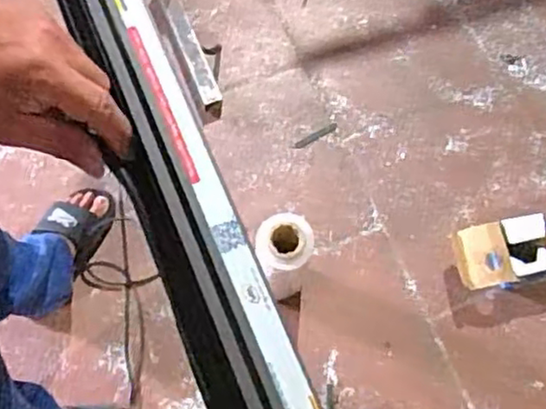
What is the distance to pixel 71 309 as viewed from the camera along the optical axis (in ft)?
4.186

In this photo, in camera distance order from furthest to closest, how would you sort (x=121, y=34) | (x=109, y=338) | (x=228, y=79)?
(x=228, y=79), (x=109, y=338), (x=121, y=34)

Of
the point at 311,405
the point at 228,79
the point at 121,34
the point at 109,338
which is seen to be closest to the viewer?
the point at 311,405

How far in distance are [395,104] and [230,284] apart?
3.713 ft

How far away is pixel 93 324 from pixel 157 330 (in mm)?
117

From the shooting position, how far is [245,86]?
1.435 meters

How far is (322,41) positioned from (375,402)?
768 mm

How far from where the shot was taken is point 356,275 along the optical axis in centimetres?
132.7

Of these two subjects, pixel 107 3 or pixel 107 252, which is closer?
pixel 107 3

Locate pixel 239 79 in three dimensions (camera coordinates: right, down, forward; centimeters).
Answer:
(-7.2, -26.8, 144.3)

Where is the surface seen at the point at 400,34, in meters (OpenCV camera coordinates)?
(0.292, -0.392, 1.529)

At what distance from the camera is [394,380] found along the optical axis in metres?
1.269

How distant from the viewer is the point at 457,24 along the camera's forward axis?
1541 mm

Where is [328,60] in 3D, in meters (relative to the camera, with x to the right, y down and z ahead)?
(0.122, -0.318, 1.477)

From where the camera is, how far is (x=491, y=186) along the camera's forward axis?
4.627ft

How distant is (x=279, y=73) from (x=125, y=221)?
0.465 meters

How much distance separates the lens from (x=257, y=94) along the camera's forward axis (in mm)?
1432

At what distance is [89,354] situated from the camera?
49.60 inches

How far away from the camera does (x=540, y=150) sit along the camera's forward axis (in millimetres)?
1444

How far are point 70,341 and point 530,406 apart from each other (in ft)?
2.762

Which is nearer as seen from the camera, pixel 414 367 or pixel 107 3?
pixel 107 3

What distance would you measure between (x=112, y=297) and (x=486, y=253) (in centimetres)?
70.2
